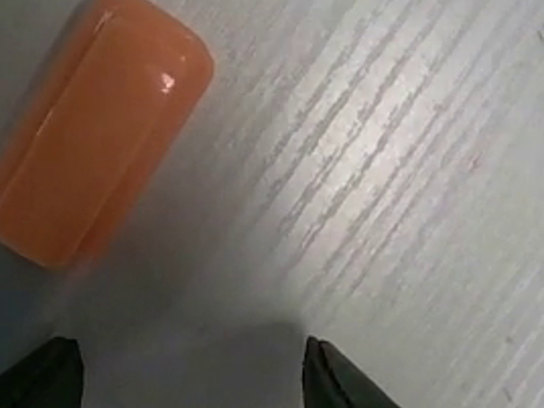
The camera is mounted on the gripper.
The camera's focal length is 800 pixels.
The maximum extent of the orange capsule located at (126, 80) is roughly 4.6 cm.
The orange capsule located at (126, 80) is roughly 2.2 cm across.
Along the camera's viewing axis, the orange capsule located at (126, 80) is 12.7 cm out.
